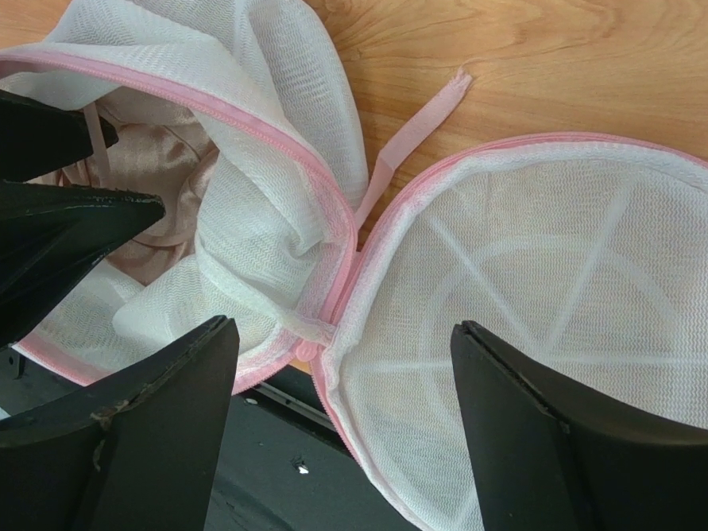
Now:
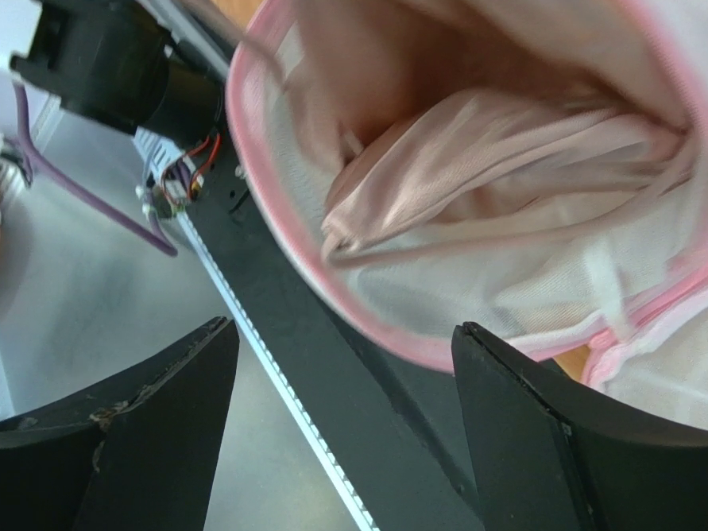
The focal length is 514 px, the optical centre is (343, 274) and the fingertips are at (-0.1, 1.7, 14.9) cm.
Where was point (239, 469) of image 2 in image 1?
out of view
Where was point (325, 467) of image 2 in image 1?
out of view
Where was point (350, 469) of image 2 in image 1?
out of view
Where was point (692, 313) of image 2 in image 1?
[373, 287]
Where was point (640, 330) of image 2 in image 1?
[337, 325]
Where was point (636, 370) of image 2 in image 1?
[358, 366]
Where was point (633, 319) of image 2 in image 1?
[324, 317]
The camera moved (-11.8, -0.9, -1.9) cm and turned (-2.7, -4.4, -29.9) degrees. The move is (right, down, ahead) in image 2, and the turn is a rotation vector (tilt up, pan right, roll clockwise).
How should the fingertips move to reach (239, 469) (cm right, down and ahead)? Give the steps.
In image 1: out of view, so can't triangulate
Depth by eye ≈ 37.5 cm
Right of the camera = (x - centre x) * depth / focal length = (239 - 343) * 37.5 / 514 = -7.6 cm
Down from the camera = (y - centre y) * depth / focal length = (469 - 274) * 37.5 / 514 = 14.2 cm
Offset = (right, down, depth) - fingertips = (-7.6, 14.2, 37.5) - (-0.1, 1.7, 14.9) = (-7.5, 12.5, 22.6) cm
Between the fingers? no
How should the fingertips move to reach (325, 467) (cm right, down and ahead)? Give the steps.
In image 1: out of view, so can't triangulate
Depth by eye ≈ 33.2 cm
Right of the camera = (x - centre x) * depth / focal length = (325 - 343) * 33.2 / 514 = -1.2 cm
Down from the camera = (y - centre y) * depth / focal length = (467 - 274) * 33.2 / 514 = 12.5 cm
Offset = (right, down, depth) - fingertips = (-1.2, 12.5, 33.2) - (-0.1, 1.7, 14.9) = (-1.1, 10.8, 18.3) cm
Between the fingers? no
